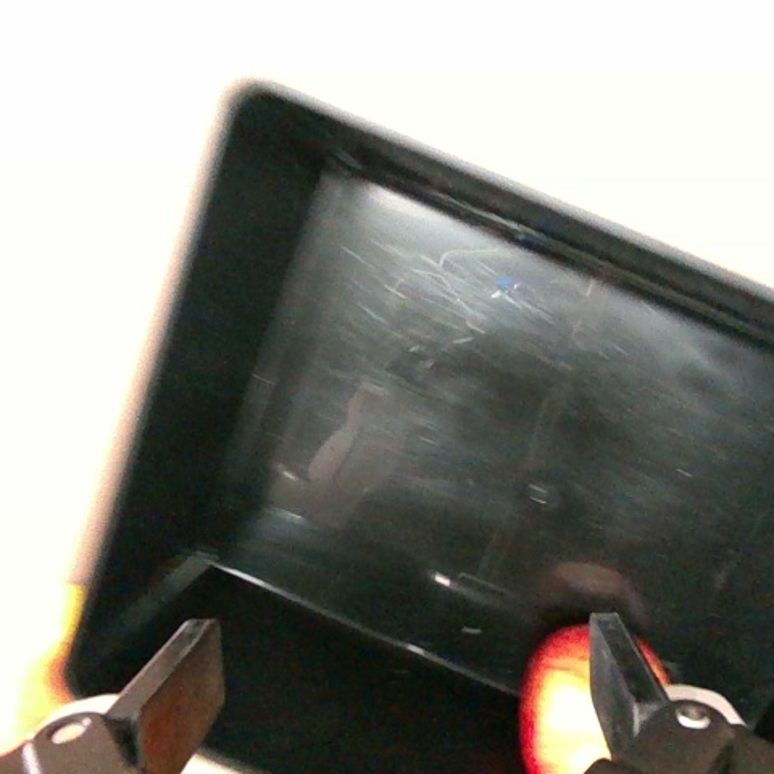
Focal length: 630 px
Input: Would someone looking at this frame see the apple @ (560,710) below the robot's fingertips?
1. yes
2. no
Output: 1
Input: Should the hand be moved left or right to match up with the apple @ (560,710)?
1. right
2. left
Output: 1
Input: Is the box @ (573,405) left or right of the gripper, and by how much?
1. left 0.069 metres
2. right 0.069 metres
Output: 2
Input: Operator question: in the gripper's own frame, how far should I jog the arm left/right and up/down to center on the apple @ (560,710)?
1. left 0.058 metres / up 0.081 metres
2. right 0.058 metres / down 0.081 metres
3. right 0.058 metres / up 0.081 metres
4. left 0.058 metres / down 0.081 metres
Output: 2
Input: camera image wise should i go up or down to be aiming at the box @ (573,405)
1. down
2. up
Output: 2
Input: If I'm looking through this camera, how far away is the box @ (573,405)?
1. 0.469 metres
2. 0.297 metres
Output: 2
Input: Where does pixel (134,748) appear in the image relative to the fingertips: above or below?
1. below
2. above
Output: 1
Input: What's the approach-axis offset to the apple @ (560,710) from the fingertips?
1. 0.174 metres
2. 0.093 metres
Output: 2
